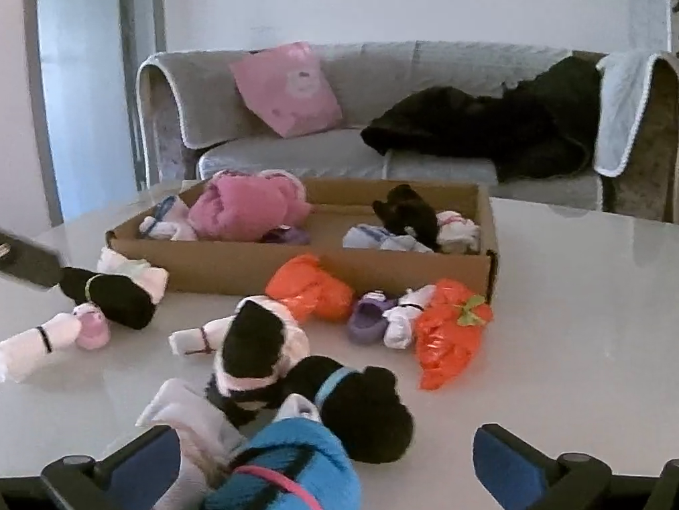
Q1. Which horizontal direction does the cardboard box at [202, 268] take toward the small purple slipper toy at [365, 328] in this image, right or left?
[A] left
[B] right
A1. B

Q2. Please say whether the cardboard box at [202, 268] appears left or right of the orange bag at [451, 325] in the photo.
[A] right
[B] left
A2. B

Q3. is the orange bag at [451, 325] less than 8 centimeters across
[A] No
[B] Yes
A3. B

